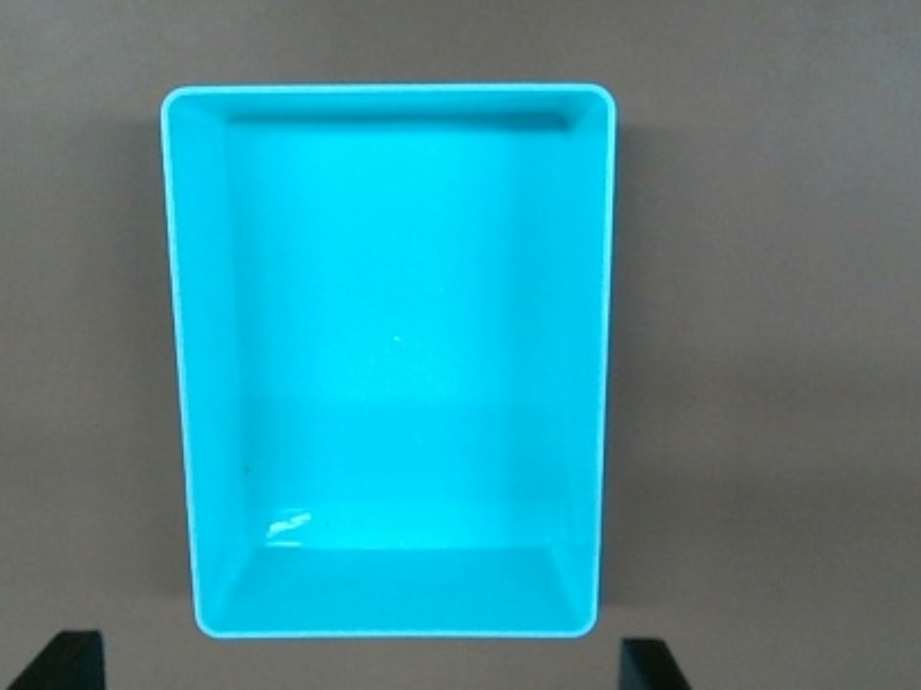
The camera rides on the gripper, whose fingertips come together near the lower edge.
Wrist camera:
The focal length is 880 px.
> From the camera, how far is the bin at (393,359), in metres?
0.570
